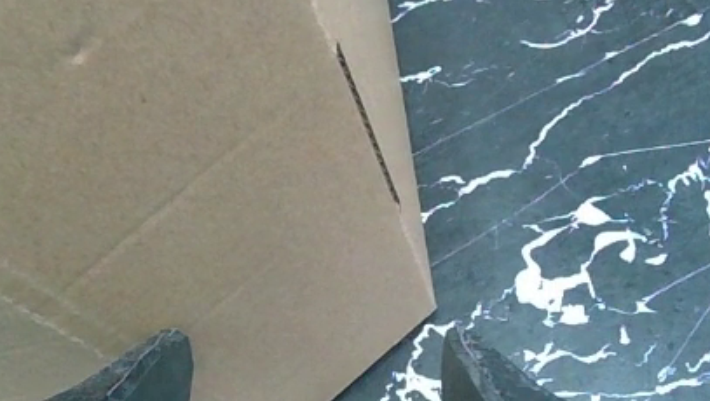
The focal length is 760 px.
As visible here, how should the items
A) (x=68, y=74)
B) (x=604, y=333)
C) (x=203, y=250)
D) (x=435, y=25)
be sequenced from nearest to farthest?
1. (x=68, y=74)
2. (x=203, y=250)
3. (x=604, y=333)
4. (x=435, y=25)

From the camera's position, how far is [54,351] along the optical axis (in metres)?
0.137

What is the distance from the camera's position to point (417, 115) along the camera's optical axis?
0.884ft

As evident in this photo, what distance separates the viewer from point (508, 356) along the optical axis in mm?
224

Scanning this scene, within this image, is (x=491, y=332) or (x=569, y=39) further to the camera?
(x=569, y=39)

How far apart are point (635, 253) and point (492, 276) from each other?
44 mm

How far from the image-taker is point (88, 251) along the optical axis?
120 mm

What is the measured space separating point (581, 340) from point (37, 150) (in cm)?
16.9

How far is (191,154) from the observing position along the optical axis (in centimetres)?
11.9

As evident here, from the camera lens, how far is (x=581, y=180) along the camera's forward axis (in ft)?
0.806

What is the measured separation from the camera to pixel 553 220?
24.1 centimetres

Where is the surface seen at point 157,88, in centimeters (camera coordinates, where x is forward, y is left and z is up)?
(10.6, 2.7, 1.5)

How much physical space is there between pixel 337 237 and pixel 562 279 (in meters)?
0.099

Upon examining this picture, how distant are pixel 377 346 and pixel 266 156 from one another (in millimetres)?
106

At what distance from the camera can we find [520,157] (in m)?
0.254

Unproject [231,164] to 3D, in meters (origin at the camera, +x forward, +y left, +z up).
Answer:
(0.125, 0.020, 0.006)

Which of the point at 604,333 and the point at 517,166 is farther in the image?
the point at 517,166

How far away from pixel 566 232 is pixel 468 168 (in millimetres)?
39

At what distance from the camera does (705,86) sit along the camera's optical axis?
25.2cm

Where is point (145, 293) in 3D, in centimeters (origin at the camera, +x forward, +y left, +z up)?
(13.6, 3.8, -1.7)

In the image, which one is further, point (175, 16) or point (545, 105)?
point (545, 105)

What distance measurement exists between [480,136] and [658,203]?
0.061m

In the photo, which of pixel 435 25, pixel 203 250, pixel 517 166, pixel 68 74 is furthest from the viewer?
pixel 435 25
